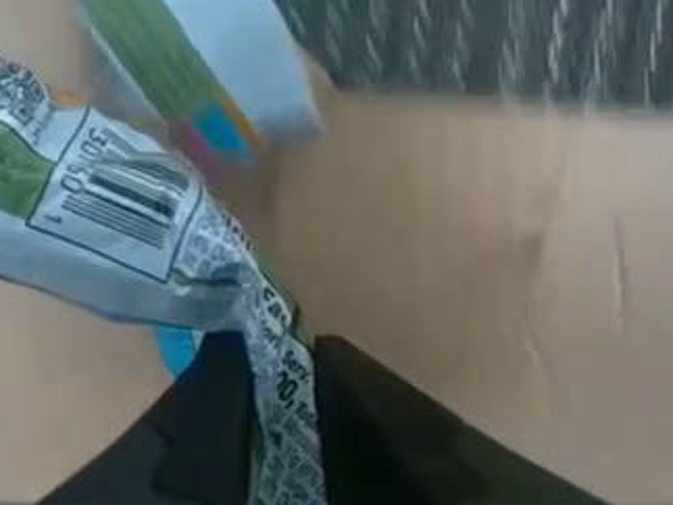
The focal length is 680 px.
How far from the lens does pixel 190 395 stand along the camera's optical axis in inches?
3.07

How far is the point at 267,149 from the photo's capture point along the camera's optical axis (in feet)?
0.39

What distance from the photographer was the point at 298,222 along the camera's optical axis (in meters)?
0.12

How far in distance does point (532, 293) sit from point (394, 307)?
0.88 inches

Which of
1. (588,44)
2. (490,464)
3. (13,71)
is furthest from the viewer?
(588,44)

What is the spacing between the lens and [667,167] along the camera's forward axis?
0.370ft

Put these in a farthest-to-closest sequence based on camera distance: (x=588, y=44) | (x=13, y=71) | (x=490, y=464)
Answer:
(x=588, y=44), (x=13, y=71), (x=490, y=464)

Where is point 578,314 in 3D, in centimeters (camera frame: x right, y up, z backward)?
(3.9, -1.0, -11.7)

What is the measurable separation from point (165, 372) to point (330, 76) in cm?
6.3

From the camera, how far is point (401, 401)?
0.266ft

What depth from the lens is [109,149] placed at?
0.09 meters

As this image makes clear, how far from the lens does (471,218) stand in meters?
0.12

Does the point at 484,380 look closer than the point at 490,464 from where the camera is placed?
No

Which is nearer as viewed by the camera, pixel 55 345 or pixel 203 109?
pixel 203 109

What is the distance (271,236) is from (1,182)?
0.160 feet

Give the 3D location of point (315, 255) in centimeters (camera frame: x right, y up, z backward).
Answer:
(-0.4, -0.1, -12.0)

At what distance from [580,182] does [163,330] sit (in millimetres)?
70

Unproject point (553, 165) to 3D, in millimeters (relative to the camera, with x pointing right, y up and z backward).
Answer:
(34, 14, -114)

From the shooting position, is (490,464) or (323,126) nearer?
(490,464)

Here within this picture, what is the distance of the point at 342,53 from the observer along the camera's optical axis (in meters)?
0.12

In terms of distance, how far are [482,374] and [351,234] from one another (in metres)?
0.03

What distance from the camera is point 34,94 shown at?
90 mm
